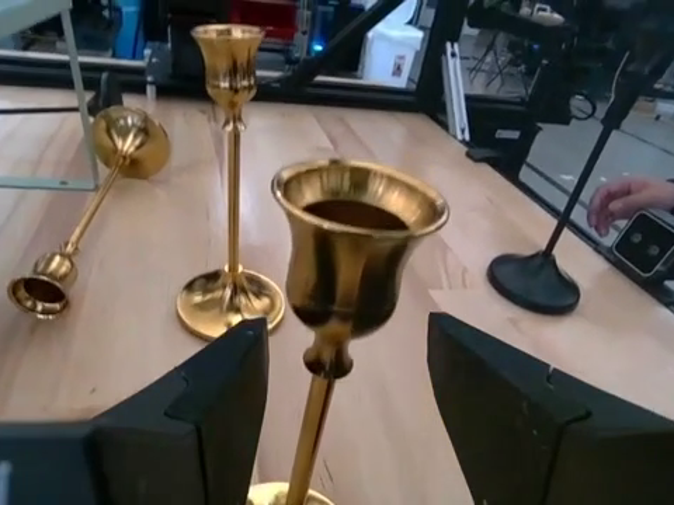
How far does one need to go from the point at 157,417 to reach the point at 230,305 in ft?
0.723

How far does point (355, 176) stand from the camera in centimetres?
9.7

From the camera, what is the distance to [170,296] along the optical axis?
0.286 meters

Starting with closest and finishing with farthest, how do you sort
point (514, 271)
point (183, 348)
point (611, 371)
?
point (183, 348), point (611, 371), point (514, 271)

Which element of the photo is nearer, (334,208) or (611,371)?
(334,208)

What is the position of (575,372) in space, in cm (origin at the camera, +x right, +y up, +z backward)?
(15.1, -7.7, -29.7)

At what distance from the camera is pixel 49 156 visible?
1.351 ft

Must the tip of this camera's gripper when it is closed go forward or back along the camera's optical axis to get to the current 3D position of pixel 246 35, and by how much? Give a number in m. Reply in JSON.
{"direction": "forward", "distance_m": 0.086}

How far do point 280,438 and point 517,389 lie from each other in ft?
0.570

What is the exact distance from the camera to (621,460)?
5.1 cm

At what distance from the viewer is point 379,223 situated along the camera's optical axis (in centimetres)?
9.2

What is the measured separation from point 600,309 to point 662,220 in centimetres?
9.4

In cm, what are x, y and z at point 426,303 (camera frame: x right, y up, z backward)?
(6.3, -3.7, -32.8)

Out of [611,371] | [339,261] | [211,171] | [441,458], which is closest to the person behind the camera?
[339,261]

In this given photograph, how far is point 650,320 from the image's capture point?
362 mm

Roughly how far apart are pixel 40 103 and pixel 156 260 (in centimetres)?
35.9

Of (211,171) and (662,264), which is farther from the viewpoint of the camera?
(211,171)

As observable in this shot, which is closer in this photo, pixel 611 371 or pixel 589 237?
pixel 611 371

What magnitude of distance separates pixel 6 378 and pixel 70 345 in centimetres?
3.3

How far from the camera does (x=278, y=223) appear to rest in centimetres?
38.3

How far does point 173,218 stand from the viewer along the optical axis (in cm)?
36.2

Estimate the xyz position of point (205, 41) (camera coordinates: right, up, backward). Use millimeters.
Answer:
(-56, 90, -190)

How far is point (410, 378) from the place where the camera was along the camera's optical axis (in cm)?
26.6

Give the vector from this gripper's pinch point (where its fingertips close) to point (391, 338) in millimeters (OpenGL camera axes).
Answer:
(30, -35, -181)

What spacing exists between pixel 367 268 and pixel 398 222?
0.048ft

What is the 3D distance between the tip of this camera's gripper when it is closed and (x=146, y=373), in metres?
0.168

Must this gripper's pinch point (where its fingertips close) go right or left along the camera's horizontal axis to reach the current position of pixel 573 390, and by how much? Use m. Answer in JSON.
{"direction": "right", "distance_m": 0.032}
